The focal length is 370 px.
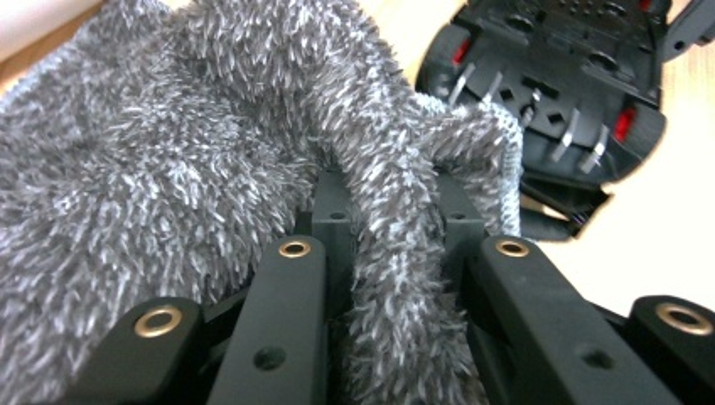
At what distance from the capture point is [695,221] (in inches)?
5.62

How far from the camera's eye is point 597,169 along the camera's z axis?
122 millimetres

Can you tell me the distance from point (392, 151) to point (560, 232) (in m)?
0.076

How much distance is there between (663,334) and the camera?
0.190 ft

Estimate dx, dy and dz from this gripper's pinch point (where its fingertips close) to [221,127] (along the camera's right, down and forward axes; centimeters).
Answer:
(-5.4, -2.6, 0.6)

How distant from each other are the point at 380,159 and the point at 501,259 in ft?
0.127

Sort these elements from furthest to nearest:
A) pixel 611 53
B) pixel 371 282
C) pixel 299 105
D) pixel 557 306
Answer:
pixel 611 53 → pixel 299 105 → pixel 371 282 → pixel 557 306

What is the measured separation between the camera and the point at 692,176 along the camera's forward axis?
0.154 m

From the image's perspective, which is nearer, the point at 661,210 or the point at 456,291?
the point at 456,291

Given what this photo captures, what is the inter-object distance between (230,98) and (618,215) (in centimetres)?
14.8

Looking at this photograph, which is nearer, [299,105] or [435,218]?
[435,218]

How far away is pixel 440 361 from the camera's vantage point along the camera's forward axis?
77mm

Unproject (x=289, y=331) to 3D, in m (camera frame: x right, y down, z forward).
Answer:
(-0.011, 0.020, 0.056)

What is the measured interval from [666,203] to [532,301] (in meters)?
0.126

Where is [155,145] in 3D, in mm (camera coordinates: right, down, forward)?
(-60, -17, 108)

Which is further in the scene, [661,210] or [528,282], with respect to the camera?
[661,210]

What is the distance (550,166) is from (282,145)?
0.088 metres

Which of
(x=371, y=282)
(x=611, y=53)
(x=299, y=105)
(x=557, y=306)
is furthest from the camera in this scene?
(x=611, y=53)

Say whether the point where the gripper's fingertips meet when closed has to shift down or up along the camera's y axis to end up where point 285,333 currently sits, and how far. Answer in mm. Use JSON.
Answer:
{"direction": "down", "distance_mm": 18}

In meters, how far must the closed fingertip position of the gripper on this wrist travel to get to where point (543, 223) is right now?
0.060

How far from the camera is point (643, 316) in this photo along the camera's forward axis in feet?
0.201

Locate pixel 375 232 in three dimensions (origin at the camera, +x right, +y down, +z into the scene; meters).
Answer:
(0.004, 0.007, 0.087)

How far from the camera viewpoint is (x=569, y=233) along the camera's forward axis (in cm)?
13.0

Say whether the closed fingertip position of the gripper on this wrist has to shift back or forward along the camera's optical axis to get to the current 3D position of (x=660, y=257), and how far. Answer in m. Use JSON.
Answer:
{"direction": "forward", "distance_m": 0.021}

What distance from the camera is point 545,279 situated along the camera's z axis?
6.8 cm

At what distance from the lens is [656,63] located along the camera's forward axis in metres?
0.133

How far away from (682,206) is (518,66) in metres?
0.089
